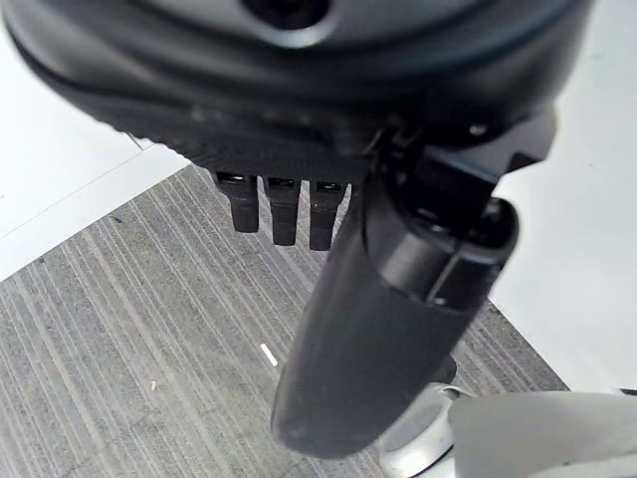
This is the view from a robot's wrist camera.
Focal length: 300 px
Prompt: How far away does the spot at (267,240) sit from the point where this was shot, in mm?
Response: ~649mm

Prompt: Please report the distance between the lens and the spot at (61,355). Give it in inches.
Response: ~22.6in

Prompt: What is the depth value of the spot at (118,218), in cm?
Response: ~65.3cm

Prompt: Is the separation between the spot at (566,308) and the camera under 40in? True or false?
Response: true

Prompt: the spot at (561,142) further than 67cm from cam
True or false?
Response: false

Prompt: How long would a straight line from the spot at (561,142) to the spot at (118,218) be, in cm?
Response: ~77.9cm

